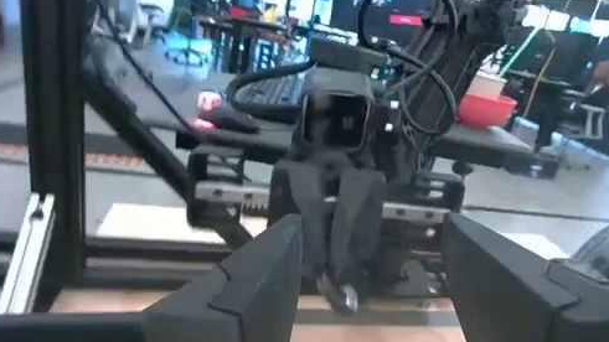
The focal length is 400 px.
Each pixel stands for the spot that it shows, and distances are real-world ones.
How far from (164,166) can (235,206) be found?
160 mm

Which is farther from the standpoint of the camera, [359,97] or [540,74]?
[540,74]

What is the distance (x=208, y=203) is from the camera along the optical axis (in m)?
0.28

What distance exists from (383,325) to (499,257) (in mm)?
415

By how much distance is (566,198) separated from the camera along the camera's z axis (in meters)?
3.43

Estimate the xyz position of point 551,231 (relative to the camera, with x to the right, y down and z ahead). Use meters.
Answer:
(1.785, 0.435, 2.764)

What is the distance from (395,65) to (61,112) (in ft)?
0.99

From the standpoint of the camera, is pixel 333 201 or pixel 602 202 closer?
pixel 333 201

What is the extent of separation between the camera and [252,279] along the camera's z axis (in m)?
0.07

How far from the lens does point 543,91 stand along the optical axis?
13.478ft

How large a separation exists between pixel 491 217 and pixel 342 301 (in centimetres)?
295.3

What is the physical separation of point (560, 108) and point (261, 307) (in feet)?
16.20

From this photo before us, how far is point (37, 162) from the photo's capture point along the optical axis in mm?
374

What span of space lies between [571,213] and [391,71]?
3.47 m

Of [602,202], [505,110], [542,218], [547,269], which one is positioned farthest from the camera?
[602,202]

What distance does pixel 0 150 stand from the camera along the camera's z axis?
7.835 ft

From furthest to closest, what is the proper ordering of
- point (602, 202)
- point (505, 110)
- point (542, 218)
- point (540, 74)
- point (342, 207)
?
point (540, 74) → point (602, 202) → point (542, 218) → point (505, 110) → point (342, 207)

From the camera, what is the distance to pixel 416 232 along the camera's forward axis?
276mm

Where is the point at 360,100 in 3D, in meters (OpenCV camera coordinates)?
(0.037, -0.046, 0.260)

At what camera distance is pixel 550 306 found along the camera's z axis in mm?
60

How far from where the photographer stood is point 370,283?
492mm

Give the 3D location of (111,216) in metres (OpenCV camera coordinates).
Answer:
(-0.258, 0.060, 0.564)

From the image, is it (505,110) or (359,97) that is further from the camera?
(505,110)
